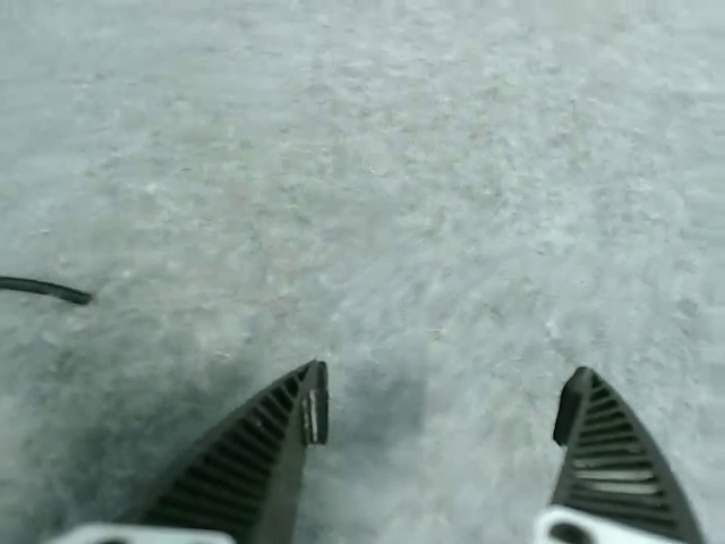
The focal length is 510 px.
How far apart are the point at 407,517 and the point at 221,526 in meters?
0.097

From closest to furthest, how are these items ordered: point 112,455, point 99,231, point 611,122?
point 112,455, point 99,231, point 611,122

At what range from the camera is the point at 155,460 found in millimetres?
168

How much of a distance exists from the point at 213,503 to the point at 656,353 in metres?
0.170

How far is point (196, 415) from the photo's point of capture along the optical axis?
17.5 centimetres

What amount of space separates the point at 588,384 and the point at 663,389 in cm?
9.6

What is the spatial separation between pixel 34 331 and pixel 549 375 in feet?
0.620

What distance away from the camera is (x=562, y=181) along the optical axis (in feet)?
0.764

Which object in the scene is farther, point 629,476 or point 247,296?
point 247,296

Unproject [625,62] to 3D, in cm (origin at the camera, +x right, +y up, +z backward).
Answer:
(13.7, 11.5, -28.0)

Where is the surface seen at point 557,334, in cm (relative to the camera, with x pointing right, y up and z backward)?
(6.9, -2.3, -19.3)

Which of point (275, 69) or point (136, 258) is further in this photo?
point (275, 69)

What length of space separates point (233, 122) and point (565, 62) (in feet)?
0.587

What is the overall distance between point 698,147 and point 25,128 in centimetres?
32.1

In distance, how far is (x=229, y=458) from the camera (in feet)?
0.295

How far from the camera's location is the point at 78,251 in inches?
8.15

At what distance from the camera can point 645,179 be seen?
9.23 inches

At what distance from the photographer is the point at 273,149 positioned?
239mm

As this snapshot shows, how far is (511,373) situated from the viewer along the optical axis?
0.606 ft

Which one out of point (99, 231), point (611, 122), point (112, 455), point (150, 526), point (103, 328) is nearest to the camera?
point (150, 526)

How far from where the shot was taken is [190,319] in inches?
7.59

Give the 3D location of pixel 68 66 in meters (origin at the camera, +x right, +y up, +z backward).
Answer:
(-0.160, 0.108, -0.266)
